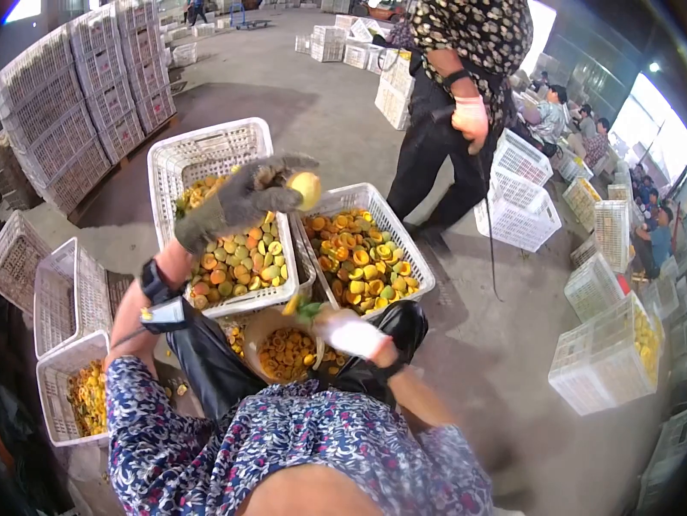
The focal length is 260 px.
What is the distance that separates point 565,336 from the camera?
46.23 inches

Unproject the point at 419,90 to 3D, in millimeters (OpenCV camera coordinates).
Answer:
(232, -496, 646)

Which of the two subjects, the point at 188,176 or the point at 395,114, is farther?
the point at 395,114

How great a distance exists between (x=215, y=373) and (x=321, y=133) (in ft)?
5.54

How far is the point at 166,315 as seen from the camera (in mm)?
244

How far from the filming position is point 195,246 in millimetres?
273

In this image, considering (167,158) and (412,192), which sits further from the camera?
(412,192)

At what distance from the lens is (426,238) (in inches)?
52.90

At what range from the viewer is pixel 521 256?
151.5cm

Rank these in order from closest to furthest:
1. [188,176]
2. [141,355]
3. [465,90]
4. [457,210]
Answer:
[141,355], [465,90], [188,176], [457,210]

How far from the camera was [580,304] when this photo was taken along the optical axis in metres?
1.27

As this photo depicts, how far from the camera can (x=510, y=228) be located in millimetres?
1423

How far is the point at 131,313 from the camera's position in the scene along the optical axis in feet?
0.81

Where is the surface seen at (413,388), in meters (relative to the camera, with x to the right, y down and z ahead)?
(0.119, 0.218, 0.392)

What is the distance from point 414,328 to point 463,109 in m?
0.54

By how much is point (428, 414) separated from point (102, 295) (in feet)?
4.78

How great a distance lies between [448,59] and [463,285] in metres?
1.09

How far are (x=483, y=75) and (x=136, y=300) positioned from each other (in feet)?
2.95

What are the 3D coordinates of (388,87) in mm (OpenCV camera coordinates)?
(401, -1468, 1909)

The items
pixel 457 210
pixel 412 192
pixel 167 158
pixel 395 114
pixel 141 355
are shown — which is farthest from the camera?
pixel 395 114

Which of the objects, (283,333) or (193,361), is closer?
(193,361)

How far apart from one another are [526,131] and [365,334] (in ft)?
8.91

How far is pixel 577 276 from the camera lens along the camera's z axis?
1.37m
